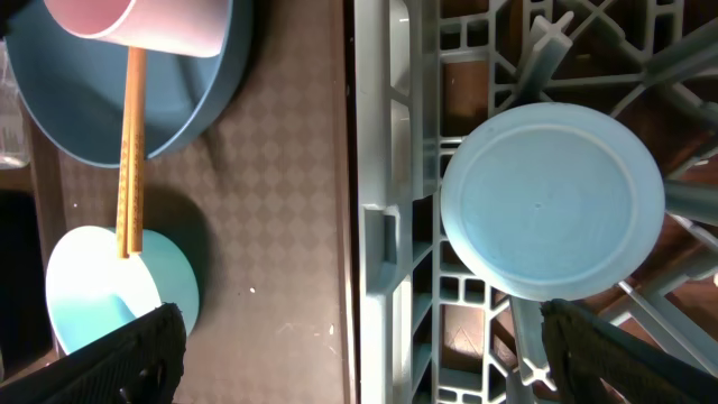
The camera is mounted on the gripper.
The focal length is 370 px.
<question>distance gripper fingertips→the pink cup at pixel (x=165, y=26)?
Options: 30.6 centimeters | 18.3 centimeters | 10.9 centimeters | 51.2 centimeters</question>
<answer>18.3 centimeters</answer>
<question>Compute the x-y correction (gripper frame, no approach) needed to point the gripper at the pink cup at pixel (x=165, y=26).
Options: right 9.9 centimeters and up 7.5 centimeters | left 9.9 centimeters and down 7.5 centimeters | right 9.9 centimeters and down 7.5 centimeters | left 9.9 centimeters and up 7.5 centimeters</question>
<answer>left 9.9 centimeters and up 7.5 centimeters</answer>
